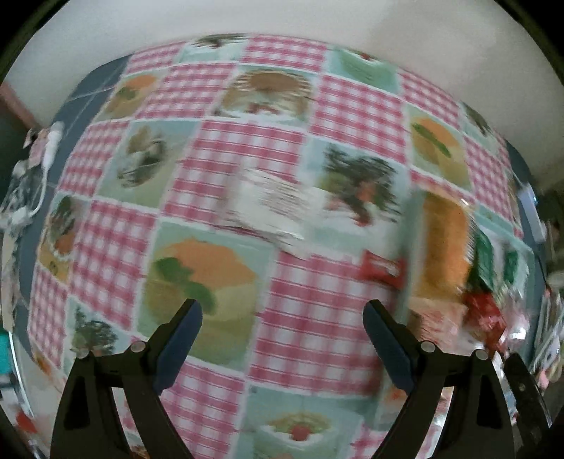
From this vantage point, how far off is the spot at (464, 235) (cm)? It's about 14.2 cm away.
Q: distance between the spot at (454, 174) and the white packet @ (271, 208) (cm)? Approximately 25.4 cm.
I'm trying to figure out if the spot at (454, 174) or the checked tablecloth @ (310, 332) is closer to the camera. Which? The checked tablecloth @ (310, 332), it seems.
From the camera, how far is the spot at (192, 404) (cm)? 15.2 cm.
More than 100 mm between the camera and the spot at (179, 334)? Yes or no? No
